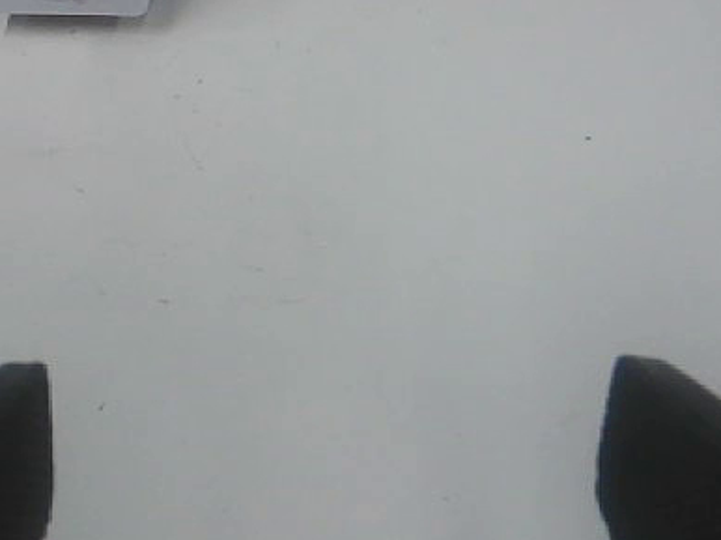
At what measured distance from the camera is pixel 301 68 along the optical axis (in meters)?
0.510

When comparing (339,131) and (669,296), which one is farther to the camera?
(339,131)

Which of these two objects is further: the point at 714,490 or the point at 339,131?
the point at 339,131

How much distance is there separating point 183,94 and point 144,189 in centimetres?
6.8

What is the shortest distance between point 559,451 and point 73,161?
271 mm

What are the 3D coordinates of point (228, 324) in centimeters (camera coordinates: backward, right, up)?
(-41.4, -5.8, -2.4)

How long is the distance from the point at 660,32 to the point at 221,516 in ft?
1.194

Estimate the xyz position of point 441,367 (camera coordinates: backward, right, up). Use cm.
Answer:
(-40.4, 3.4, -4.1)

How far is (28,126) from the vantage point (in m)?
0.481

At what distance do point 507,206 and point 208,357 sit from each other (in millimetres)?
162

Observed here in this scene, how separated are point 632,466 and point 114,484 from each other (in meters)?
0.295

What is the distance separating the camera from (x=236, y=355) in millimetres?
405

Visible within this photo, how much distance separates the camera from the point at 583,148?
1.578ft

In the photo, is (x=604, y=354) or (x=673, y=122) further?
(x=673, y=122)

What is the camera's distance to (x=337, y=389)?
397mm

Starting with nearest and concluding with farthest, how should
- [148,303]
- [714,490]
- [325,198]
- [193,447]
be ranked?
[714,490]
[193,447]
[148,303]
[325,198]

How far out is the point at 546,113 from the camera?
0.496 metres

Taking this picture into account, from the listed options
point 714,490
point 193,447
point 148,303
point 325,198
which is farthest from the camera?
point 325,198

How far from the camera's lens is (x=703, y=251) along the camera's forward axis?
44.4 cm

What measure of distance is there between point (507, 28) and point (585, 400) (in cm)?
23.7

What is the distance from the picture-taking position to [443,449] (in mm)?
383

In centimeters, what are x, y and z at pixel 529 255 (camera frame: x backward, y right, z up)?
(-44.0, 7.9, 0.7)

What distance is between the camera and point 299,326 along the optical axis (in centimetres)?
41.4
